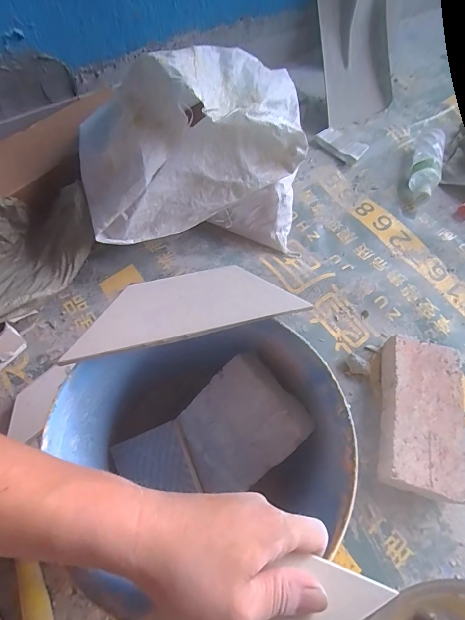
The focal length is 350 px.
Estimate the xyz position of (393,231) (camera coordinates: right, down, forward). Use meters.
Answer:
(0.321, -0.156, 0.689)

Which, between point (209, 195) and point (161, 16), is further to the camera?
point (161, 16)

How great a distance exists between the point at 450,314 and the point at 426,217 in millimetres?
224

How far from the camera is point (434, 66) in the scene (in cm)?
100.6

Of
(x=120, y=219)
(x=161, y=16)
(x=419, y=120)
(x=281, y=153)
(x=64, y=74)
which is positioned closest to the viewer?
(x=120, y=219)

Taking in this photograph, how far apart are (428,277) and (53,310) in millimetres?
666

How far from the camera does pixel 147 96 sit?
47.3cm

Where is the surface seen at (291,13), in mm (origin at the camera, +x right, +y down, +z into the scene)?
(147, -736, 857)

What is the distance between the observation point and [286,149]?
22.30 inches

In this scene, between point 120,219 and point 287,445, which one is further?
point 120,219

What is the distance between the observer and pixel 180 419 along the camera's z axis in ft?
1.202

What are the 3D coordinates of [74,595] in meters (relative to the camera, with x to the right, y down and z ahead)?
(-0.183, 0.331, 0.401)

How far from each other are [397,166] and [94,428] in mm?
802

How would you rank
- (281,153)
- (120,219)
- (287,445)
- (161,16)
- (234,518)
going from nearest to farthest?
(234,518)
(287,445)
(120,219)
(281,153)
(161,16)

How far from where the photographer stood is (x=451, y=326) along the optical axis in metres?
0.602

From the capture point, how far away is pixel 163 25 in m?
0.806

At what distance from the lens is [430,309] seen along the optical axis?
2.021 feet

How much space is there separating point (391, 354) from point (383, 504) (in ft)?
0.689

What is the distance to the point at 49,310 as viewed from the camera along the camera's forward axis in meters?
0.549

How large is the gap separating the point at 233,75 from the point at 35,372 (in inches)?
21.34

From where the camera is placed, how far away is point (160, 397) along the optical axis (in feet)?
1.552

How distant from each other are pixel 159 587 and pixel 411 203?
2.558 ft

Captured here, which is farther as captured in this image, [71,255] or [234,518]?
[71,255]
